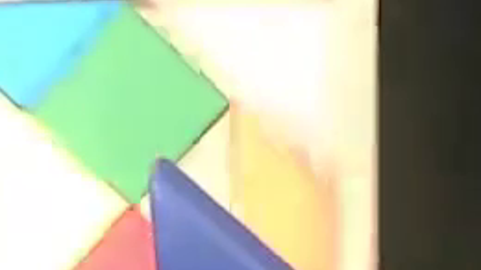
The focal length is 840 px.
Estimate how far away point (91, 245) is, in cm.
20.8
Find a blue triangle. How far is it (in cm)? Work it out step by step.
Pixel: (21, 45)
Edges: (15, 2), (19, 103)
Size in the image = sqrt((19 - 15)^2 + (103 - 2)^2) = 101 px
Real size ≈ 2.4 cm
Distance from the camera = focal length * real size / size in the image = 840 * 2.4 / 101 = 20.0 cm
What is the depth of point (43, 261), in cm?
20.8
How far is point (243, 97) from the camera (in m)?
0.206
